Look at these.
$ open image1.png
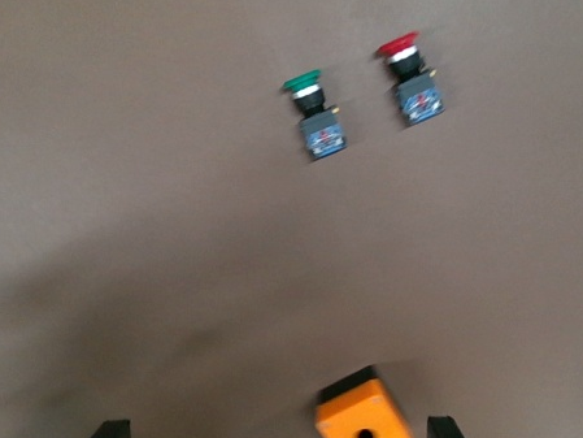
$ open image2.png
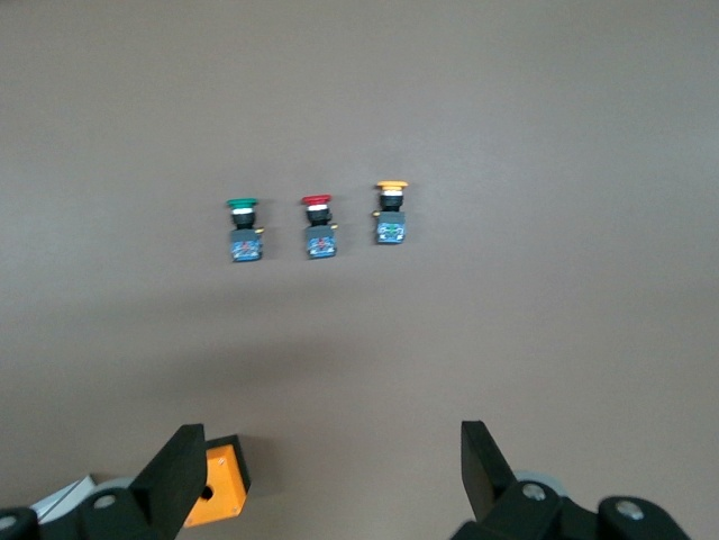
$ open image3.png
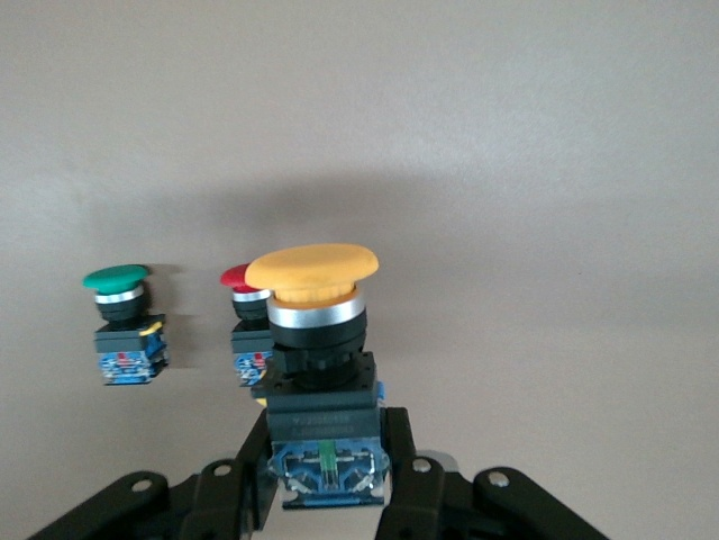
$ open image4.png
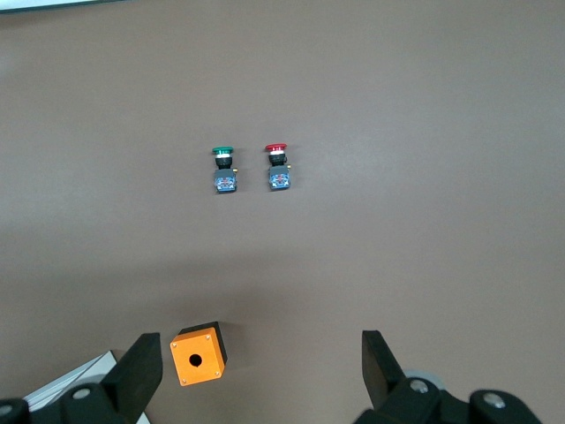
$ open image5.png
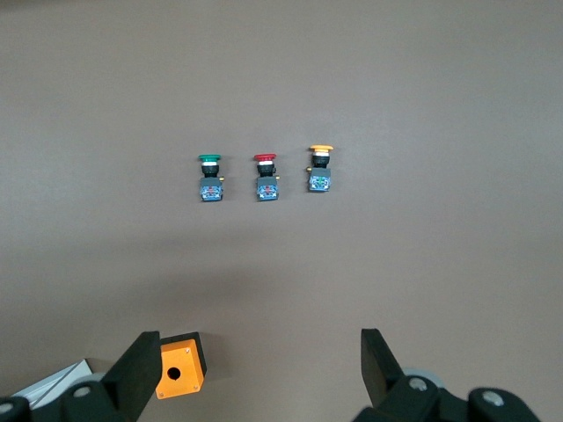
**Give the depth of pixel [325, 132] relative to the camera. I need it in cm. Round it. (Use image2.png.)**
56 cm

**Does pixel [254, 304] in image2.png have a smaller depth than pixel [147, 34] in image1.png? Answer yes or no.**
no

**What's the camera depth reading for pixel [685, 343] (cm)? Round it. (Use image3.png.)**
29 cm

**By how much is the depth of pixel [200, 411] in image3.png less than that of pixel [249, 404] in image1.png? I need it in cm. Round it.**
25 cm

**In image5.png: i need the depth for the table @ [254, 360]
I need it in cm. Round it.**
63 cm

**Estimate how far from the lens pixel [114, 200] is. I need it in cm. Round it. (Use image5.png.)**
60 cm

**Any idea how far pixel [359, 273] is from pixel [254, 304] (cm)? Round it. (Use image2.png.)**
15 cm

